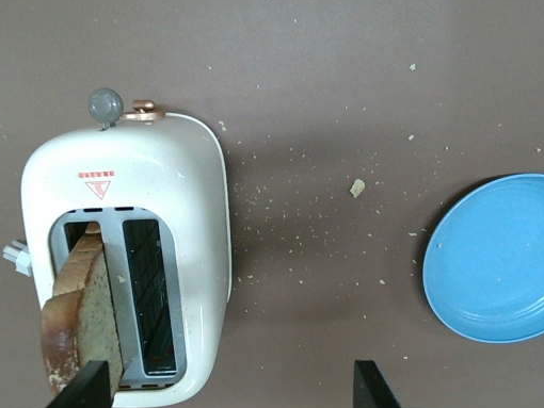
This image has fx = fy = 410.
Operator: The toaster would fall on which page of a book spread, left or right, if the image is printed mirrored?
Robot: Right
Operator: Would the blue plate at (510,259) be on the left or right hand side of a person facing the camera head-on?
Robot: Left
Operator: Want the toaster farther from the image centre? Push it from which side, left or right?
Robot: Right
